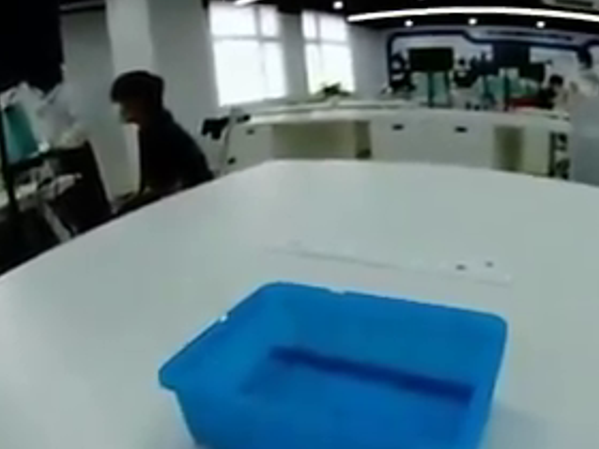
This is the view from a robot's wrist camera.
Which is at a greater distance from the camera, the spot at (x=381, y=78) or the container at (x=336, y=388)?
the spot at (x=381, y=78)

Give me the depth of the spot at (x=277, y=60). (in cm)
583.1 centimetres

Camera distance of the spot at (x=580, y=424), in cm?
21.2 centimetres

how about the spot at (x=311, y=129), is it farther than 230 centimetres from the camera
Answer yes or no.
yes

